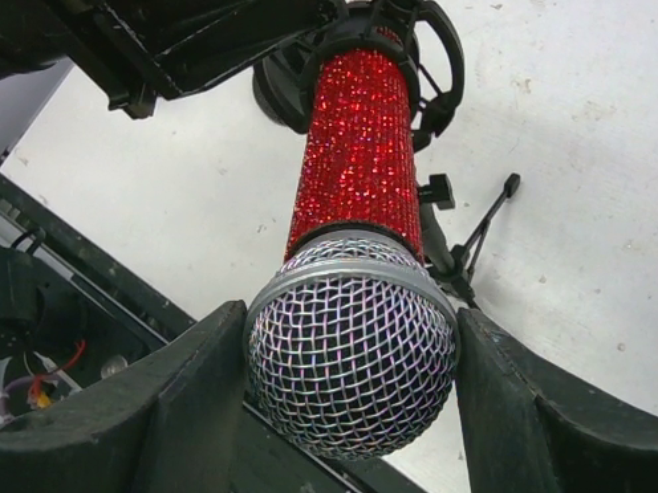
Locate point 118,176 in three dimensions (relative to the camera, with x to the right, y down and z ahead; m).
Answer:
(-0.235, -0.078, 0.659)

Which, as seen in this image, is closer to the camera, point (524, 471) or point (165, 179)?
point (524, 471)

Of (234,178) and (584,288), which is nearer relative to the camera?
(584,288)

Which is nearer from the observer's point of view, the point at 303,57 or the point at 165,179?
the point at 303,57

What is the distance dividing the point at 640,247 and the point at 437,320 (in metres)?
0.397

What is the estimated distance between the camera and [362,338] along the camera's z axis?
11.6cm

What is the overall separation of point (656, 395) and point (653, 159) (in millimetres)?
193

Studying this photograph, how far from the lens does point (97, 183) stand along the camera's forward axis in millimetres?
667

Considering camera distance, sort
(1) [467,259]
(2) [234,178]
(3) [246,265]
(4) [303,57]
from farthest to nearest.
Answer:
(2) [234,178] > (3) [246,265] > (1) [467,259] > (4) [303,57]

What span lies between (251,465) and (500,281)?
0.877ft

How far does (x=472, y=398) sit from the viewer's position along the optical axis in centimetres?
11.8

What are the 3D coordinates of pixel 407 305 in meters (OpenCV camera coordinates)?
(0.017, 0.012, 0.120)

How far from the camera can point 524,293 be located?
0.470 m

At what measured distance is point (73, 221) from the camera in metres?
0.662

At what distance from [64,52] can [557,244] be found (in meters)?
0.387

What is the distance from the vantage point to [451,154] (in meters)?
0.530

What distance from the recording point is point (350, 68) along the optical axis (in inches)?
8.51

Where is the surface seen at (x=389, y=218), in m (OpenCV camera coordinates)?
(0.016, -0.007, 0.148)

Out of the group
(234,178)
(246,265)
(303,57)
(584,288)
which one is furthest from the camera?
(234,178)

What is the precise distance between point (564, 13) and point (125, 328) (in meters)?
0.528

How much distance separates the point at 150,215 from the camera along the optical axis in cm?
62.7

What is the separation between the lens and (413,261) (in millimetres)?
132

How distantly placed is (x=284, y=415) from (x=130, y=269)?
532 mm
